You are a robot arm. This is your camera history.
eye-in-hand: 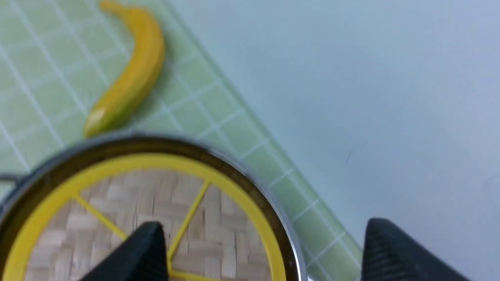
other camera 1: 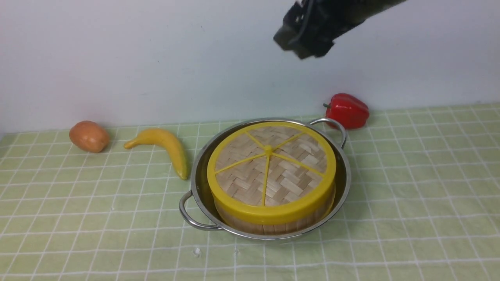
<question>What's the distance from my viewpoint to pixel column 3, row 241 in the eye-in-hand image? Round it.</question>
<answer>Roughly 33 centimeters.</answer>
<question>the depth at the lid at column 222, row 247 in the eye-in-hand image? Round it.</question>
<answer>Roughly 37 centimeters.</answer>
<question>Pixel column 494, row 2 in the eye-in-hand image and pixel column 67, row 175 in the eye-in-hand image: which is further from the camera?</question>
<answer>Pixel column 67, row 175 in the eye-in-hand image.</answer>
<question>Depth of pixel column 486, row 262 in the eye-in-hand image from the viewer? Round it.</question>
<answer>Roughly 38 centimeters.</answer>
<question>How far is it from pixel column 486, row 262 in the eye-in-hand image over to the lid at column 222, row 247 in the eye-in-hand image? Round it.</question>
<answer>Roughly 22 centimeters.</answer>
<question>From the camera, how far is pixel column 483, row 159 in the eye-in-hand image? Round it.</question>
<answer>Roughly 33 centimeters.</answer>
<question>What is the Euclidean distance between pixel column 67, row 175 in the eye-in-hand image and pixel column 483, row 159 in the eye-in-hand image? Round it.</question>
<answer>Roughly 32 centimeters.</answer>
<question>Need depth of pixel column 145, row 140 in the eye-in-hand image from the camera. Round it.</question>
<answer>Roughly 40 centimeters.</answer>
